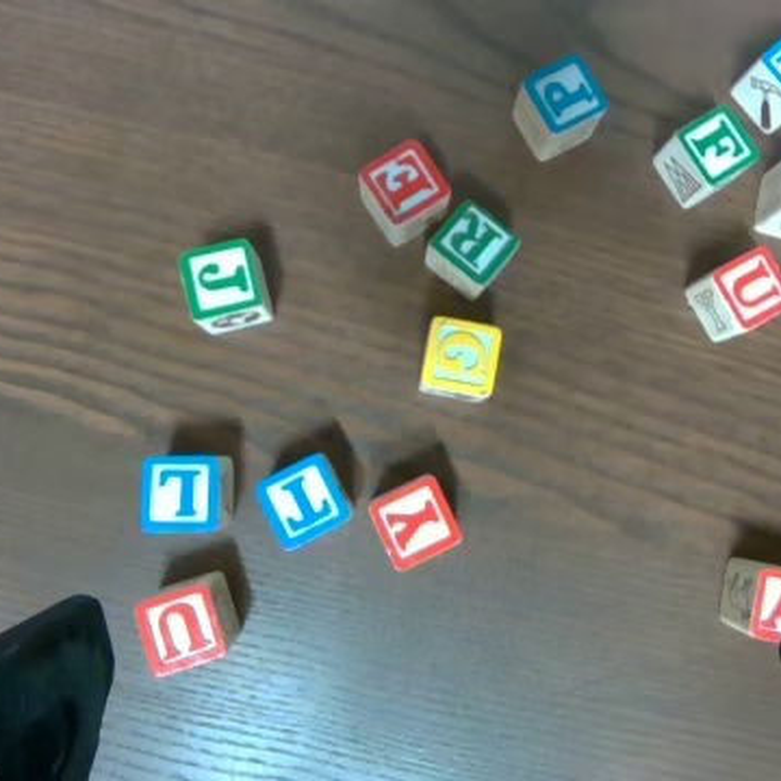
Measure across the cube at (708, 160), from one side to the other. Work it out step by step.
Physical size ≈ 3.1 cm
Opposite edges: (687, 127), (724, 185)
Size in pixels = √((724 - 687)² + (185 - 127)²) = 69 px
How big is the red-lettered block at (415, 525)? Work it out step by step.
Physical size ≈ 3.1 cm
Opposite edges: (399, 489), (431, 558)
Size in pixels = √((431 - 399)² + (558 - 489)²) = 76 px
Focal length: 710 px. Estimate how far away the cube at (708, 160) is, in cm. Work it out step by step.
Depth = focal length × physical size / size in pixels = 710 × 3.1 / 69 = 31.9 cm
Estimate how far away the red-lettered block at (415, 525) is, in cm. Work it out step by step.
Depth = focal length × physical size / size in pixels = 710 × 3.1 / 76 = 29.0 cm
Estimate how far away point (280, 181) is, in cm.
32.7
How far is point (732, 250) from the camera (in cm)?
34.0
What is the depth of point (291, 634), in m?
0.307
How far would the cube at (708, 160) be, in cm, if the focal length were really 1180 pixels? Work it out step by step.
Depth = focal length × physical size / size in pixels = 1180 × 3.1 / 69 = 53.0 cm
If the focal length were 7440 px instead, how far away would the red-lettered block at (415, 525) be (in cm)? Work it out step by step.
Depth = focal length × physical size / size in pixels = 7440 × 3.1 / 76 = 303.5 cm
